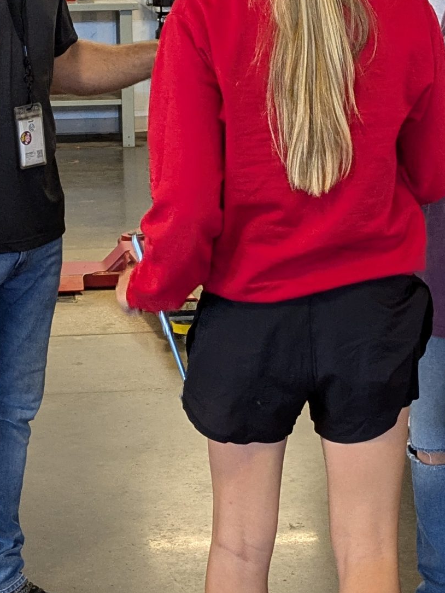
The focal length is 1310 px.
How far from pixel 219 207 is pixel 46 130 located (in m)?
0.91

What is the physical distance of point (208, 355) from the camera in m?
1.98

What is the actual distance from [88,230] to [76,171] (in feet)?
6.27

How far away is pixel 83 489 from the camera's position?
365 centimetres

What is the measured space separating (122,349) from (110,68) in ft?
6.91

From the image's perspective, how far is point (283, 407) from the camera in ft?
6.46

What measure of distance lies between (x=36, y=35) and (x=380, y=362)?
45.0 inches

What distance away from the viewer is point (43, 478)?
3.74 meters

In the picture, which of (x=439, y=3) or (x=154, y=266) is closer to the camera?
(x=154, y=266)

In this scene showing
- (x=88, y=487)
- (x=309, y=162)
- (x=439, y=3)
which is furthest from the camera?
(x=439, y=3)

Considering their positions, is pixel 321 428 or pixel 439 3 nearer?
pixel 321 428

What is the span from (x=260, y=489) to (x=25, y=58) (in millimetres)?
1058

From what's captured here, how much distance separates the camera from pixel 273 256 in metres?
1.89

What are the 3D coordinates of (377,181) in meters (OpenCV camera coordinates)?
(0.22, -0.17, 1.90)

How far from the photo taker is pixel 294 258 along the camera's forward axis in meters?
1.89

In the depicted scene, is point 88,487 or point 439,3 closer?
point 88,487

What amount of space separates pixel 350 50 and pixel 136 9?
8.37m

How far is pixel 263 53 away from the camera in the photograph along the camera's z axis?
5.86 feet

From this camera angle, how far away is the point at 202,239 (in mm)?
1874

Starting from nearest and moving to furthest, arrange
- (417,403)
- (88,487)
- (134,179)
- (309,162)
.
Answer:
(309,162)
(417,403)
(88,487)
(134,179)

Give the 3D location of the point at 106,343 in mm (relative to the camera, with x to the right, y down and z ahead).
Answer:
(-440, 179, 5003)

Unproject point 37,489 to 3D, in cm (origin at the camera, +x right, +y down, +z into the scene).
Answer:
(-51, 54, 366)

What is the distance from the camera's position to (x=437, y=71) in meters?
1.93
